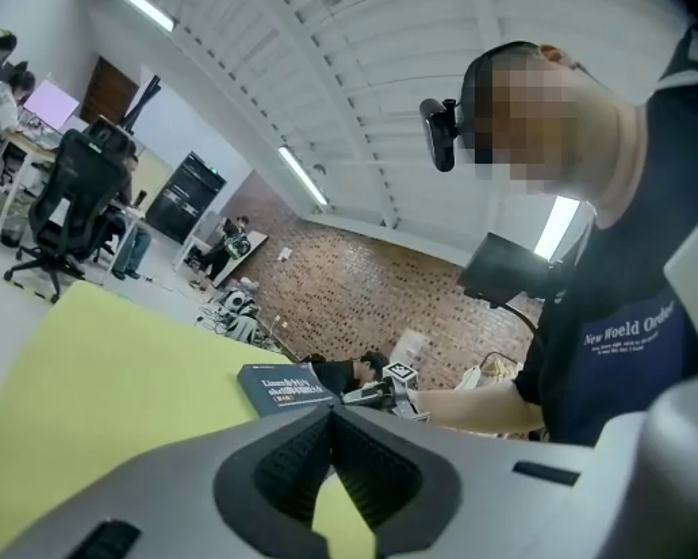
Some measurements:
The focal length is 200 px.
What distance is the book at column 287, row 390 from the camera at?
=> 0.35 m
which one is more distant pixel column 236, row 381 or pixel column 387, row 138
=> pixel column 387, row 138
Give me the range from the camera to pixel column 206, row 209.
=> 6.98 m
